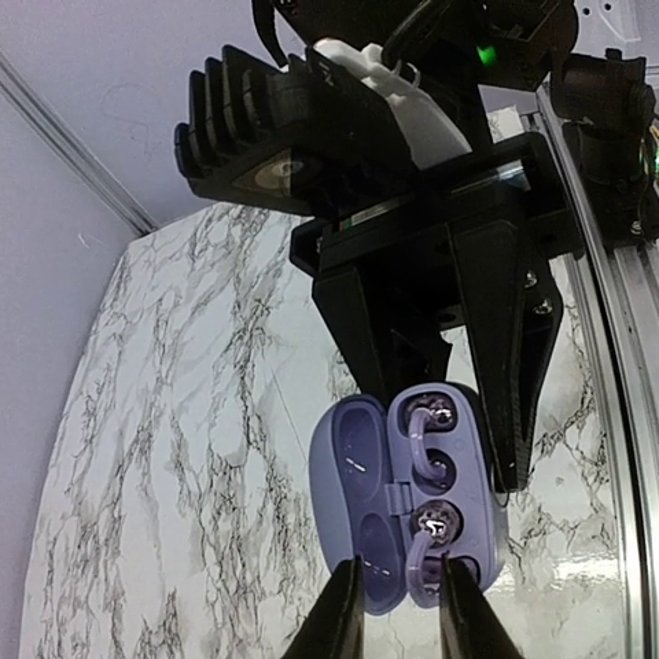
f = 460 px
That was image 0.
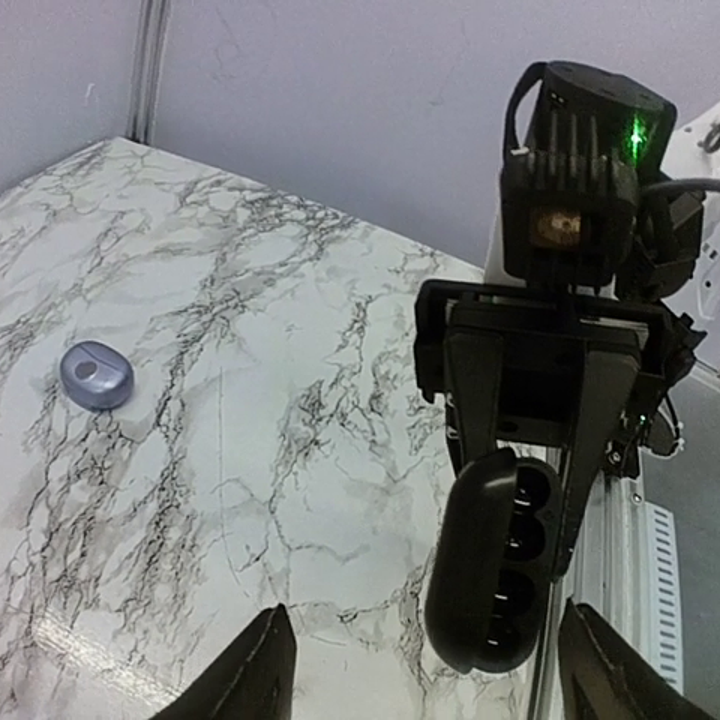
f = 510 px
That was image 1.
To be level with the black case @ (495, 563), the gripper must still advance 1.3 inches.
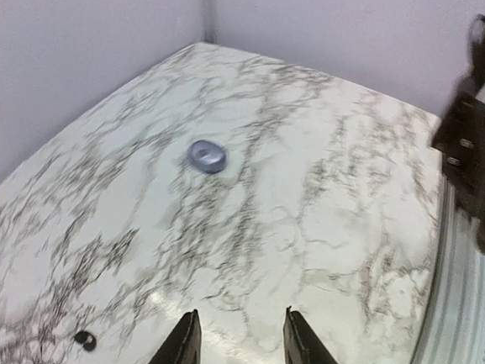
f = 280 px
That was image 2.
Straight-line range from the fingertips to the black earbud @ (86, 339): 11.0 inches.
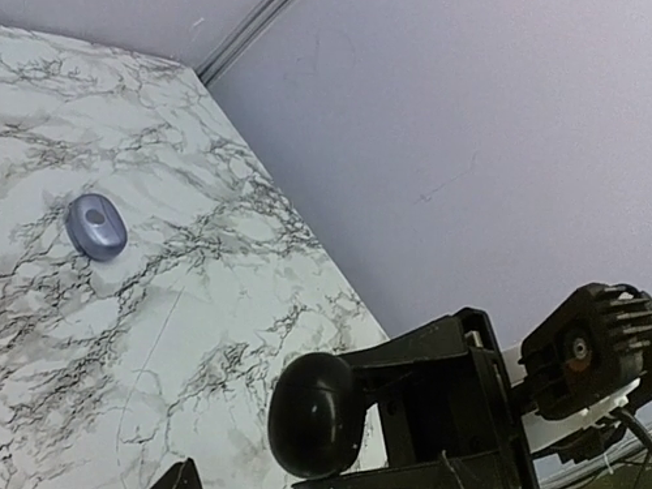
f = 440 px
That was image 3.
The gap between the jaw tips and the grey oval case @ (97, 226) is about 12.5 inches.
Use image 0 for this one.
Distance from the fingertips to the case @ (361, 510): 1.1 inches.
